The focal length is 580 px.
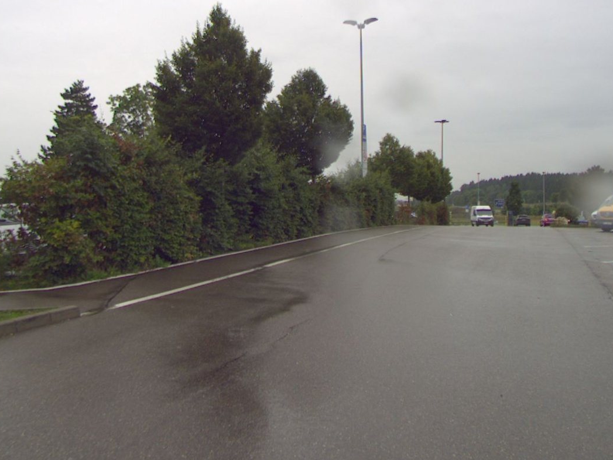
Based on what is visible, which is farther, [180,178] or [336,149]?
[336,149]

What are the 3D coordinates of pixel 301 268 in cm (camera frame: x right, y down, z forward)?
(-13, 73, 1165)

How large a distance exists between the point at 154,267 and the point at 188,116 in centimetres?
482

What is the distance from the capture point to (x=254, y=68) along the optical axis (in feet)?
50.2

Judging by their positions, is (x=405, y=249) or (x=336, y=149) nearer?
(x=405, y=249)

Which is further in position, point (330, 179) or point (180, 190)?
point (330, 179)

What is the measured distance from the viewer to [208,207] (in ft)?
50.0

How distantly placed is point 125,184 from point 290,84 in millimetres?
13530

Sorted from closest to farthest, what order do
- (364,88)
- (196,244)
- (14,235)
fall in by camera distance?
(14,235) < (196,244) < (364,88)

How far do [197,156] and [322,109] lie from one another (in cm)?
847

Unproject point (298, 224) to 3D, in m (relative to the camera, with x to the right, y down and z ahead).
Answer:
(-0.30, -0.19, 20.17)

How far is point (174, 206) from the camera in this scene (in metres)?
12.4

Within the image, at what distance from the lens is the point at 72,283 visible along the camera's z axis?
9.43 meters

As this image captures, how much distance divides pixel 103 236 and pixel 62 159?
1.61m

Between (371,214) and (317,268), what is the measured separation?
1724 centimetres

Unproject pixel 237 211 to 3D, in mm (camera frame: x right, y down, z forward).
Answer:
(-1925, -478, 16165)

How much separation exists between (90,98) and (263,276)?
5064 centimetres

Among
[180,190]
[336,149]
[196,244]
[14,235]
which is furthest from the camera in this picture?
[336,149]

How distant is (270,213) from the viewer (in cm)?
1759

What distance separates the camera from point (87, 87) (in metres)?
55.5

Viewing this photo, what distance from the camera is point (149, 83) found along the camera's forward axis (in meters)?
15.4

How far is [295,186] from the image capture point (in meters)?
20.1

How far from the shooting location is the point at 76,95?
54125 mm
